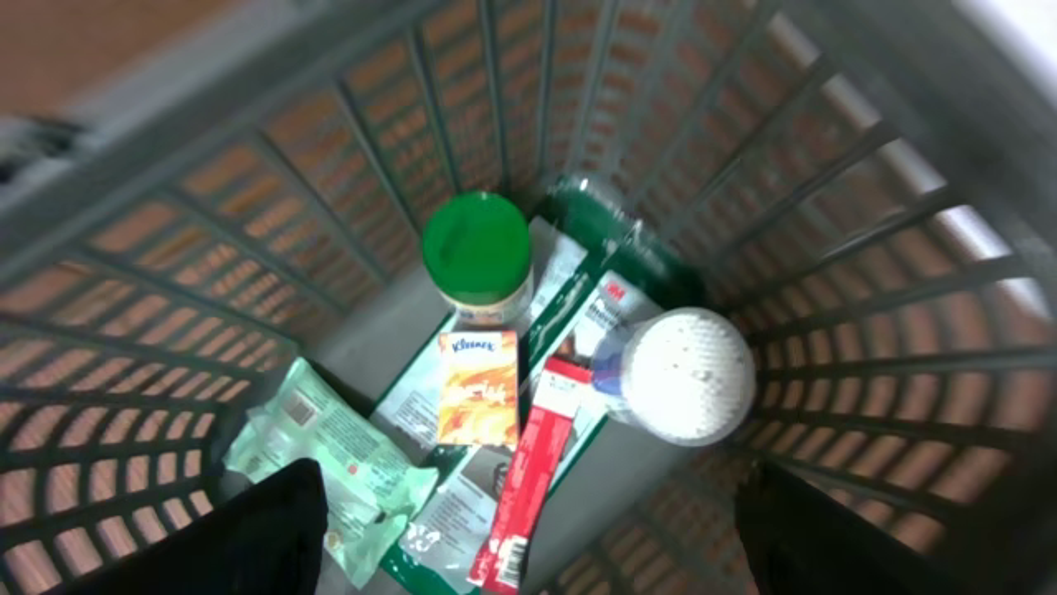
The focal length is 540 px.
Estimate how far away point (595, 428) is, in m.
0.386
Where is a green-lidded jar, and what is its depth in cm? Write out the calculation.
Pixel: (474, 238)
Edge pixels: (474, 192), (481, 324)
Size in pixels = √((481 − 474)² + (324 − 192)²) = 132 px
Physical size ≈ 8.6 cm
Depth = focal length × physical size / size in pixels = 540 × 8.6 / 132 = 35.2 cm
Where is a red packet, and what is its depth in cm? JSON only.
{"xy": [564, 380], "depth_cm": 37.9}
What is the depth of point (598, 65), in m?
0.307
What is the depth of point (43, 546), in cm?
24.5
